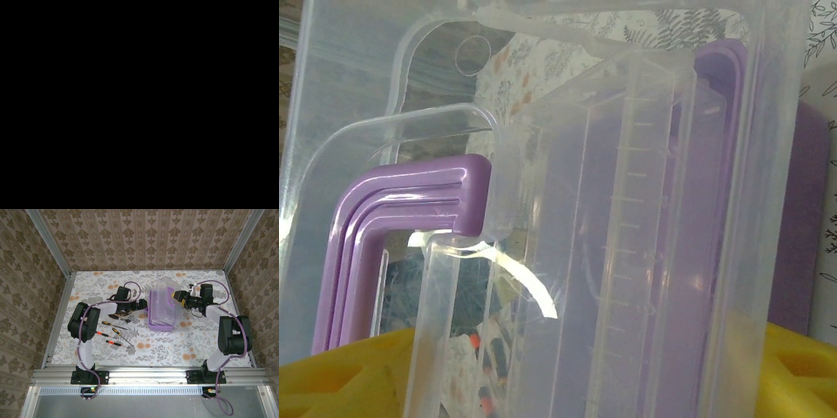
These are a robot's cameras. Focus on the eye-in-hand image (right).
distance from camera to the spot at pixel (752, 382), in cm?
Around 6.3 centimetres.
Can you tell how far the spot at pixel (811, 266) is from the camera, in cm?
Around 16.1 centimetres.
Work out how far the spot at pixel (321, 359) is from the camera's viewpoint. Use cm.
Around 7.0 centimetres.
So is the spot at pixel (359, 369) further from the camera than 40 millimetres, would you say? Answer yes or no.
Yes.
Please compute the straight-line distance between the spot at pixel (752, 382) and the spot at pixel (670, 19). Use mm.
Around 275 millimetres.
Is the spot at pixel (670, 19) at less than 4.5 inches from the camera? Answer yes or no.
No.
